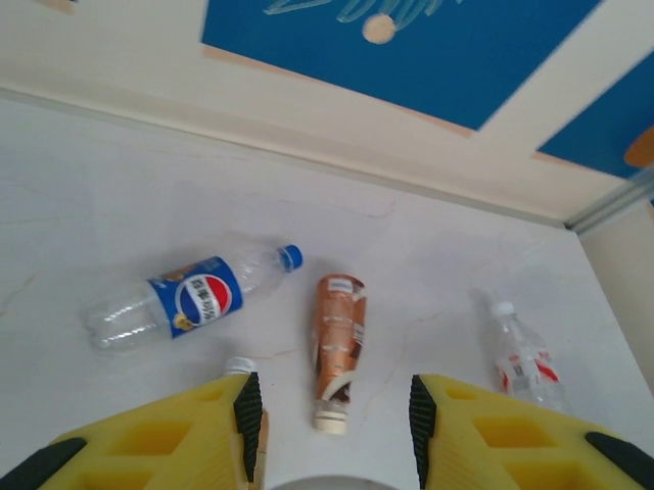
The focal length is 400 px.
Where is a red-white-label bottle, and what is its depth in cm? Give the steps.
Position in the image: (523, 357)
Endpoints: (498, 372), (547, 351)
Apparent size = √((547 − 498)² + (372 − 351)²) = 53 px
Real size ≈ 6.8 cm
Depth = focal length × real size ÷ apparent size = 400 × 6.8 ÷ 53 = 51.3 cm
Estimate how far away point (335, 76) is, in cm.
51.2
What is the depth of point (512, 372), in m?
0.518
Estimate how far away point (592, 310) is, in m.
0.718
